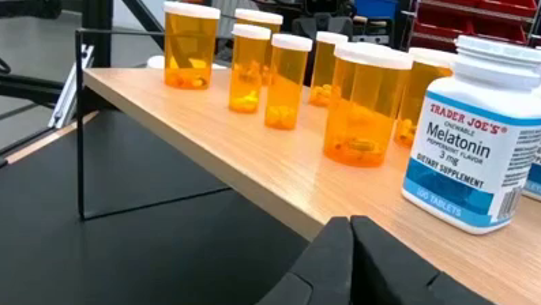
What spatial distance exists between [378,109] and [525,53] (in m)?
0.085

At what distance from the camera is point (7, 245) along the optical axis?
38.6 centimetres

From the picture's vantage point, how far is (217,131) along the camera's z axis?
280 millimetres

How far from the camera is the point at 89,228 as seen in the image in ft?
1.406

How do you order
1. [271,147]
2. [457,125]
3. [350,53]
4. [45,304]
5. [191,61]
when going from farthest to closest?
[191,61] → [45,304] → [271,147] → [350,53] → [457,125]

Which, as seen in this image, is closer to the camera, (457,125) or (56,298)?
(457,125)

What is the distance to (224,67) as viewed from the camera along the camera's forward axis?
491 millimetres

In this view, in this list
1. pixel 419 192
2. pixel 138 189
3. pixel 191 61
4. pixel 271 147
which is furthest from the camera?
pixel 138 189

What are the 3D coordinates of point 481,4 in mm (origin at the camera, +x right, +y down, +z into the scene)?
(1746, -1221, 3525)

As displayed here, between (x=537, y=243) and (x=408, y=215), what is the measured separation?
0.060 meters

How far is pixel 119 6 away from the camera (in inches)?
31.19

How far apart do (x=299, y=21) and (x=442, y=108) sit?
0.387 m

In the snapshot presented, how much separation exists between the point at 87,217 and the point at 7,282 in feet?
0.355

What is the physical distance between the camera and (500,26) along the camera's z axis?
3.613m

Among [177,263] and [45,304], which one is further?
[177,263]

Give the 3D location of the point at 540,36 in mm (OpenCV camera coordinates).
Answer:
(2286, -988, 3569)

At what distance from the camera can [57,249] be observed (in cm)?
39.1

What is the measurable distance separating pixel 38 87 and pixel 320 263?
0.826 m

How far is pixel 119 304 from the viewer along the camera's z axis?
0.336m

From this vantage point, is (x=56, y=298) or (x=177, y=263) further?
(x=177, y=263)

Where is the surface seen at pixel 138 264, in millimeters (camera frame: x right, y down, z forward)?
(-111, 96, 384)

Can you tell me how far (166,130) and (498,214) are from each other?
19.4cm

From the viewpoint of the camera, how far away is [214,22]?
0.375 meters
